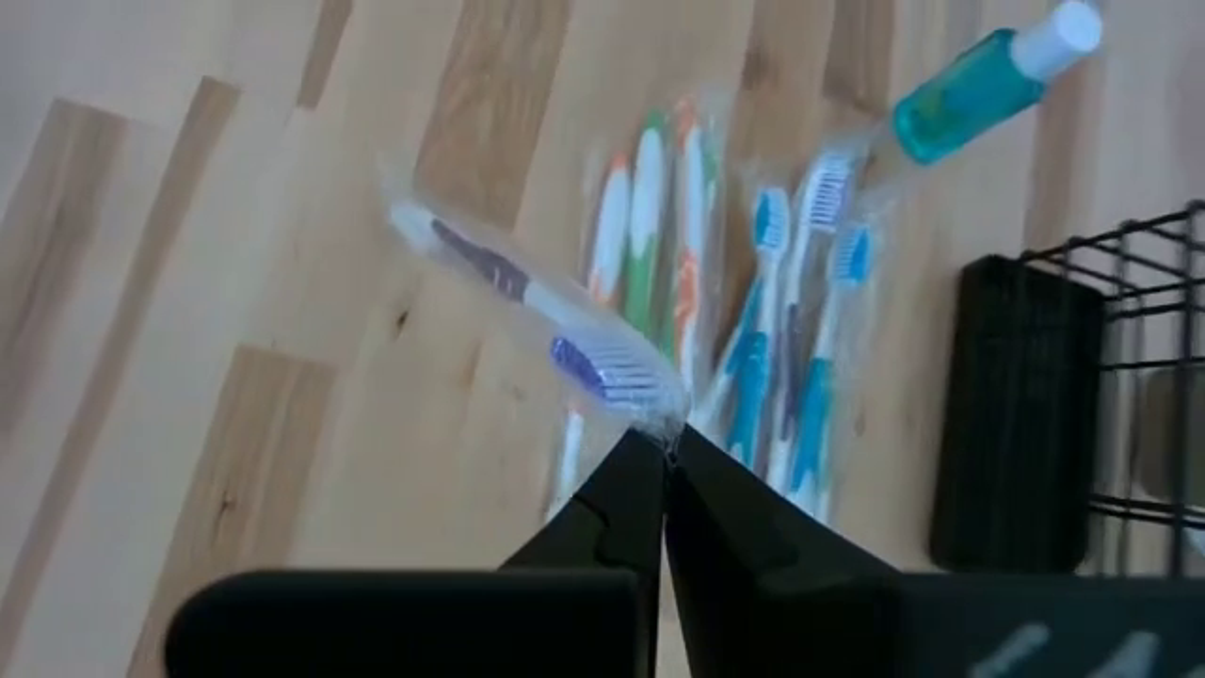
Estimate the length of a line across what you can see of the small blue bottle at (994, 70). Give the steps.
Actual size ≈ 3.5 cm
Opposite edges: (978, 43), (1018, 111)
Apparent size = sqrt((1018 - 978)^2 + (111 - 43)^2) = 79 px
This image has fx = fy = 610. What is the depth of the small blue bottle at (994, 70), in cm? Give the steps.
Distance from the camera = focal length * actual size / apparent size = 610 * 3.5 / 79 = 27.0 cm
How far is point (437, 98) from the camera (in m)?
0.263
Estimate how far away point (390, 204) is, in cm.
25.3
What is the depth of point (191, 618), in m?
0.036
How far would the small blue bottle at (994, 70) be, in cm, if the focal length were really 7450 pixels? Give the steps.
Distance from the camera = focal length * actual size / apparent size = 7450 * 3.5 / 79 = 330.1 cm
